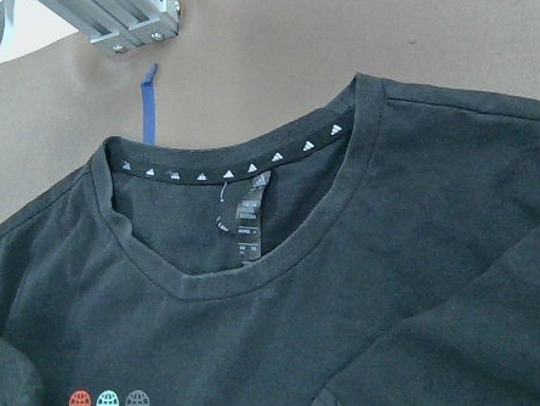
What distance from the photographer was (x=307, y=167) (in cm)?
33.4

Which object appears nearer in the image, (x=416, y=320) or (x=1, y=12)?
(x=416, y=320)

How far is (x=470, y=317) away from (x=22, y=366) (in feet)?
0.890

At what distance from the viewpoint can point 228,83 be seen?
37.9 cm

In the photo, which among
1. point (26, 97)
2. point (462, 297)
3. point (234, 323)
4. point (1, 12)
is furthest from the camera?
point (1, 12)

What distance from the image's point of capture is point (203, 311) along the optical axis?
0.339 m

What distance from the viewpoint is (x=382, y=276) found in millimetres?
305

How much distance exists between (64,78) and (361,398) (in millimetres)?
324

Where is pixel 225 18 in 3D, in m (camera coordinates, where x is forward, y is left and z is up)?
(0.390, 0.031, 0.127)

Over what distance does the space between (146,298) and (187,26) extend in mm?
191

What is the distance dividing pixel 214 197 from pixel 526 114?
188 millimetres

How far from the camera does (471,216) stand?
29.5 cm

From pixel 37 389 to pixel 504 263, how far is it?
0.921ft

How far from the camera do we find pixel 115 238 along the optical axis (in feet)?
1.244

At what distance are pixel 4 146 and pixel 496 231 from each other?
0.375 m

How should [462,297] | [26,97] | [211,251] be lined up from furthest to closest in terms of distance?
[26,97], [211,251], [462,297]

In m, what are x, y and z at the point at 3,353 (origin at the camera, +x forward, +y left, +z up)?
(0.366, 0.175, -0.098)

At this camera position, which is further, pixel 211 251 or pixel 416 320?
pixel 211 251

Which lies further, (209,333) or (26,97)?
(26,97)

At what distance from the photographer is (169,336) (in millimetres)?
346

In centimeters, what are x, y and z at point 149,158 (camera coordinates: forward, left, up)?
(38.6, 8.3, 3.0)

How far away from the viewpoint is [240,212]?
33.8 cm

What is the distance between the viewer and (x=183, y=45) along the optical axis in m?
0.398
